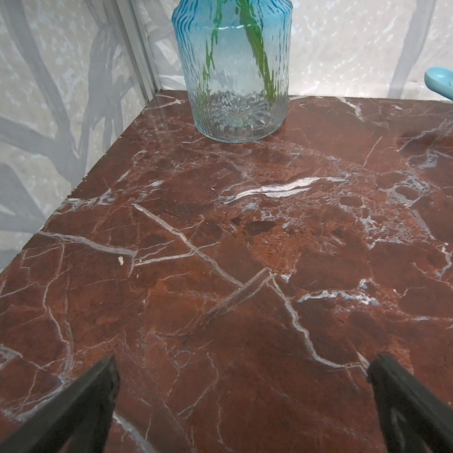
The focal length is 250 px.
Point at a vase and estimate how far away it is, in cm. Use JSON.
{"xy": [232, 35], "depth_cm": 24.5}
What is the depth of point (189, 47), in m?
0.256
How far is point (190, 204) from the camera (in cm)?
25.0
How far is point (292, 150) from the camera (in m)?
0.290
